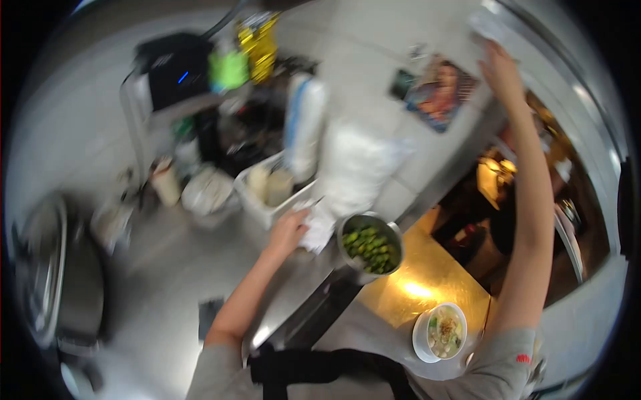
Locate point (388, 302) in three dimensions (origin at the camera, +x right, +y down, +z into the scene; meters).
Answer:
(0.201, 0.282, 0.541)

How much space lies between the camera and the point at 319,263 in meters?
0.66

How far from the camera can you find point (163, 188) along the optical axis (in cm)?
51.6

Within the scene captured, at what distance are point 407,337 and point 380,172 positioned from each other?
0.49 meters

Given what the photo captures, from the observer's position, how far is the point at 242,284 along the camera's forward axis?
1.157ft

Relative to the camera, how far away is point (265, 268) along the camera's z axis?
37.3cm

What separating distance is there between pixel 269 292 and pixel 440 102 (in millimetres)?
650

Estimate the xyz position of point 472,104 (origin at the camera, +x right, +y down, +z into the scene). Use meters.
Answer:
(0.337, -0.231, 0.317)

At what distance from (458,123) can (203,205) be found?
709 millimetres

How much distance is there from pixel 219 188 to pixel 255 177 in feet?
0.49

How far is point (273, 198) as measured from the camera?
22.59 inches

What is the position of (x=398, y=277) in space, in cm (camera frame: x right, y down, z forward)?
(26.4, 23.6, 63.4)

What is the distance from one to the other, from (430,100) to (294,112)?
0.34 meters

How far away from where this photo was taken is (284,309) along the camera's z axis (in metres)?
0.49

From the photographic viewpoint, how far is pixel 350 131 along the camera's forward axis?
1.424 ft

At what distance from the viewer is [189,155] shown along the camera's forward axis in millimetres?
613

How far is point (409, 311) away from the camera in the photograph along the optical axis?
0.54m
